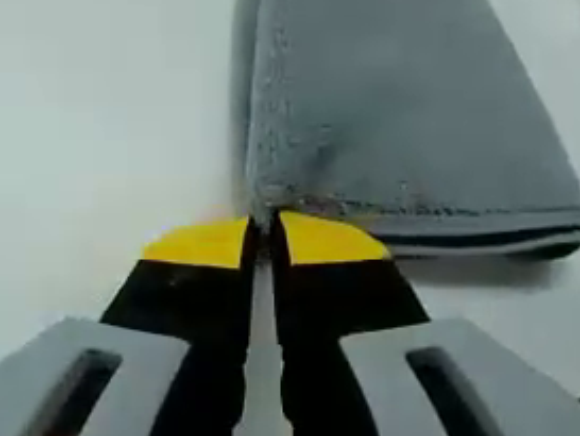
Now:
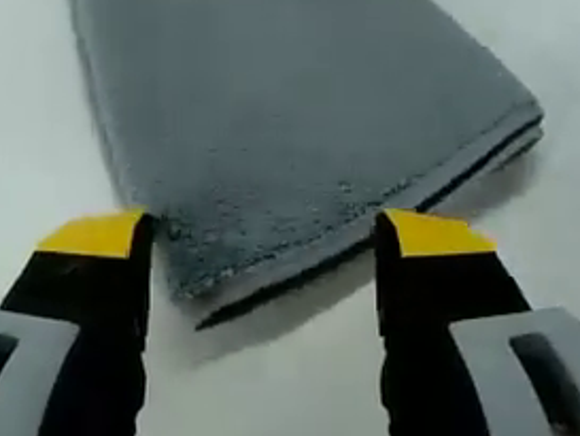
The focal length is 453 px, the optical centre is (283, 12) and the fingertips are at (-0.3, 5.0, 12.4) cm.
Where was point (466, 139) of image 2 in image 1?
[521, 207]
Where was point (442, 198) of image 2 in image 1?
[472, 246]
